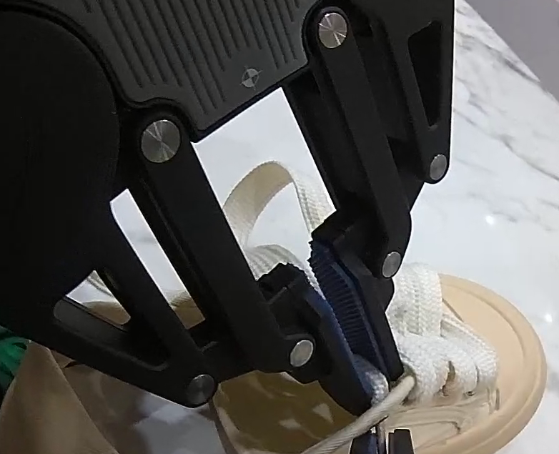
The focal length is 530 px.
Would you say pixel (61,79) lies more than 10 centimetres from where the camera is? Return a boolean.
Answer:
False
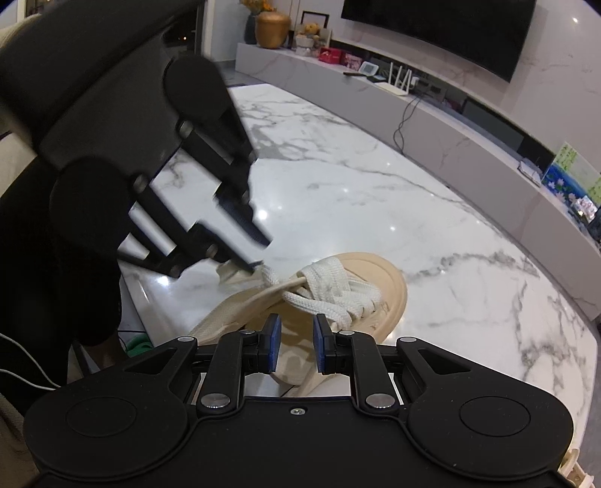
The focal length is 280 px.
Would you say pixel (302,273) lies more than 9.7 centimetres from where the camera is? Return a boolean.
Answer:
True
